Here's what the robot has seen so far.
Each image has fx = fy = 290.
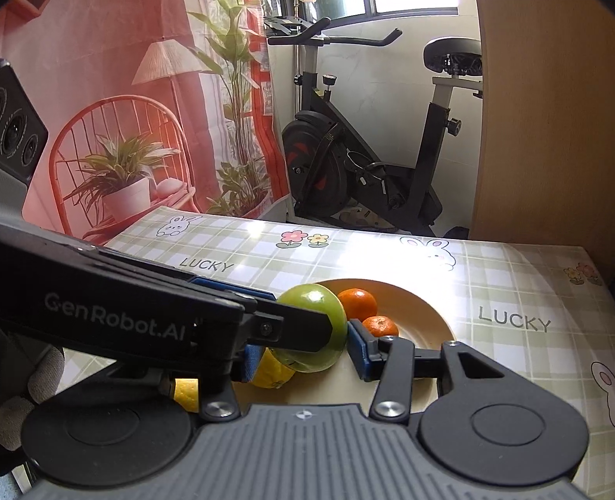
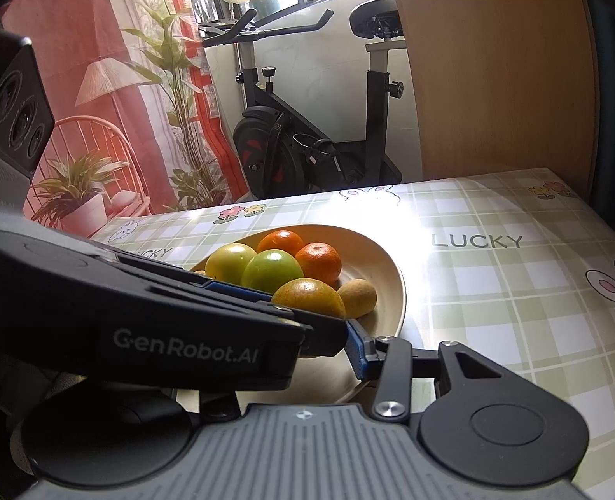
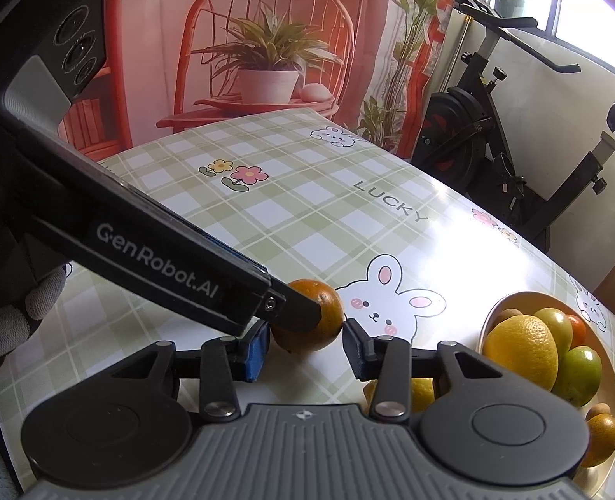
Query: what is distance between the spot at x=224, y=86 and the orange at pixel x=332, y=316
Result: 57.3 centimeters
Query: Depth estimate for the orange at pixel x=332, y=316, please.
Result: 13.6 centimeters
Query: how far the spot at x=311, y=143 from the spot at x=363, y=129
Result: 51.9 centimeters
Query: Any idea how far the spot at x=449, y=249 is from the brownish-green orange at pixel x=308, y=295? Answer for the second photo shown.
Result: 15.8 centimeters
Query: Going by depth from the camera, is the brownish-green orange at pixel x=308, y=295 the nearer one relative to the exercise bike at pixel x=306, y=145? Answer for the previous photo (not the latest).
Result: yep
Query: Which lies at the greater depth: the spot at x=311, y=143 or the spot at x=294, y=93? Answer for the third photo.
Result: the spot at x=294, y=93
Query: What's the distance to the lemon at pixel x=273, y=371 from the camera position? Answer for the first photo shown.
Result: 19.6 centimeters
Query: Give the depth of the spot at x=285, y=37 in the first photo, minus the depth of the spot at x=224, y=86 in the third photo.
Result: 20.9 centimeters
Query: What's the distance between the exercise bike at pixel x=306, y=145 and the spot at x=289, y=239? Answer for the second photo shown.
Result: 62.2 centimeters
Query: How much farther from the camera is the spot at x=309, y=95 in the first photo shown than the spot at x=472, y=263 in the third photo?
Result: 80.0 centimeters
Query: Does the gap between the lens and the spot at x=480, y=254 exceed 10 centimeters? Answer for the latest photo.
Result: yep
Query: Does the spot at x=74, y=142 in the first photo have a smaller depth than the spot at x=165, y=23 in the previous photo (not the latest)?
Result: yep
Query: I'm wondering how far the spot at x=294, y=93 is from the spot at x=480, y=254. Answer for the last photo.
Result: 52.7 centimeters
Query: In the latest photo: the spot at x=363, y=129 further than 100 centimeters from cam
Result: nope
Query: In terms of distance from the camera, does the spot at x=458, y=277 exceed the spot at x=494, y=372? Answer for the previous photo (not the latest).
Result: yep
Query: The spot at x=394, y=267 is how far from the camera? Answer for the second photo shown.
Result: 18.8 centimeters
